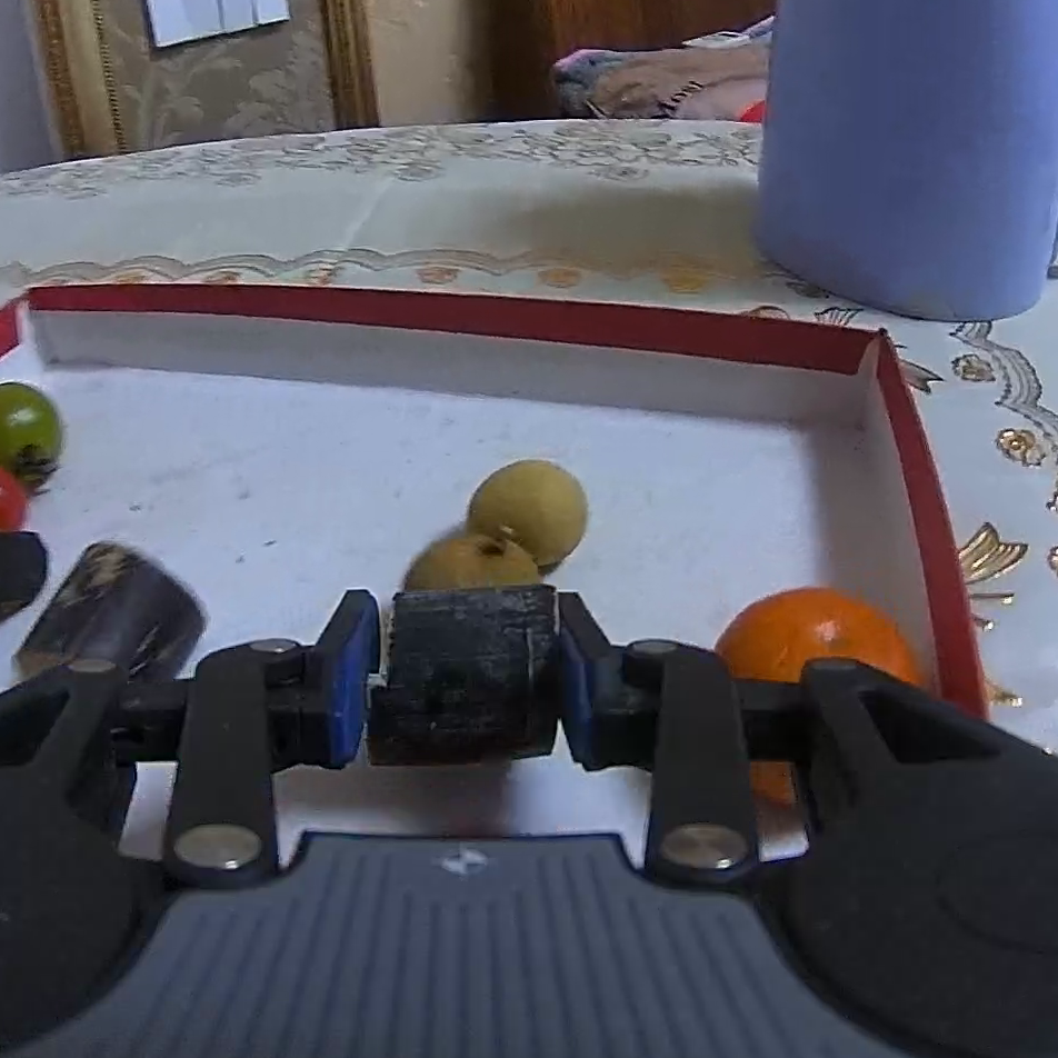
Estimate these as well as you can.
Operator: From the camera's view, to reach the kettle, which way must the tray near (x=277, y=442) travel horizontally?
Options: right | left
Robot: right
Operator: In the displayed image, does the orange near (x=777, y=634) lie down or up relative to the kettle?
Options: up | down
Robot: down
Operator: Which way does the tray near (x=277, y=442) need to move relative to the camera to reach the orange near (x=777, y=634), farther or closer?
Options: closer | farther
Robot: closer
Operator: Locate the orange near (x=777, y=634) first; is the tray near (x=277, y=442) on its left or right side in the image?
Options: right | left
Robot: left
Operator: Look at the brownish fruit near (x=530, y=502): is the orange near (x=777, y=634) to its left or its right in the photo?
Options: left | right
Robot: right
